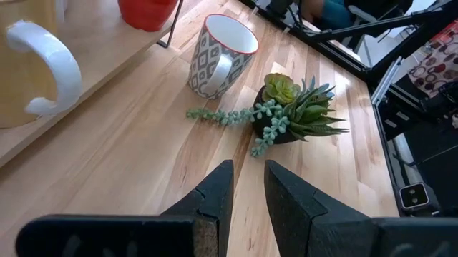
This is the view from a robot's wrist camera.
Prompt: Which one is physically more compact, the plant located at x=282, y=90 or the grey-patterned white mug located at x=225, y=36? Return JSON.
Response: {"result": "plant"}

Prompt: The plant located at x=282, y=90 remains still. In the picture, must the grey-patterned white mug located at x=225, y=36 travel down or up to get to it? Return JSON.
Response: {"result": "down"}

Prompt: For moving the grey-patterned white mug located at x=225, y=36 to the dark pot located at x=283, y=138, state the direction in the image: up or down. Return JSON.
Response: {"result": "down"}

Prompt: Considering only the image's vertical axis, to reach the grey-patterned white mug located at x=225, y=36, which way does the small potted succulent located at x=287, y=113 need to move? Return JSON.
Response: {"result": "up"}

